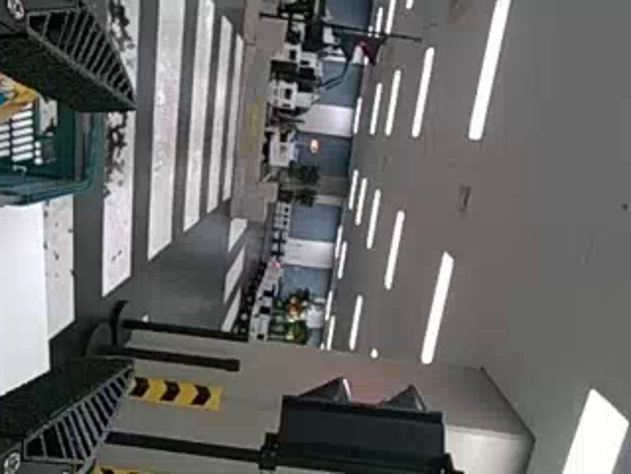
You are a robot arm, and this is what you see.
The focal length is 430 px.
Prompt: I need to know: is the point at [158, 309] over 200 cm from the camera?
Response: yes

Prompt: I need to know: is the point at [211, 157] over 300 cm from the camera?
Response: yes

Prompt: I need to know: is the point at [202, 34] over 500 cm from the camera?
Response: no

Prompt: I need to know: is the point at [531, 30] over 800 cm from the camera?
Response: no

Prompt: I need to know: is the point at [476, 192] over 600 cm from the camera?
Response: no

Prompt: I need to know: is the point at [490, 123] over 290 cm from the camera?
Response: yes

